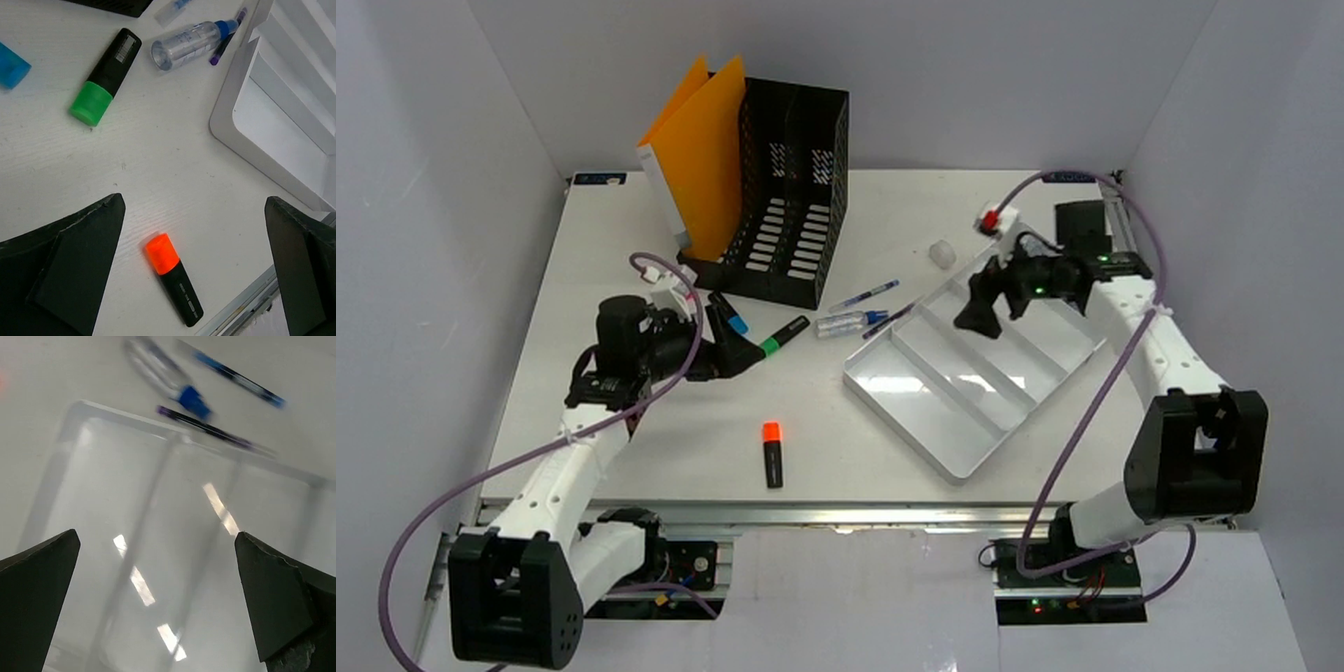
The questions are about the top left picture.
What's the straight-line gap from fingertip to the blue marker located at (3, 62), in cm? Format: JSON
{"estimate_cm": 18.2}
